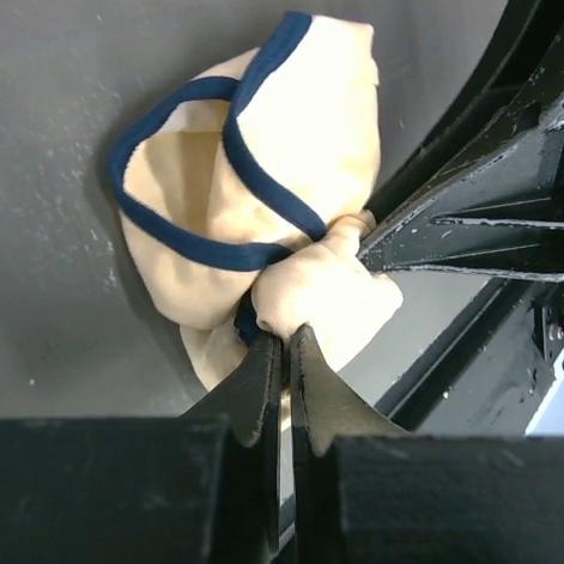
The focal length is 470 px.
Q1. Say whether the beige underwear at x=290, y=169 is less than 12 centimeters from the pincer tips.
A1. yep

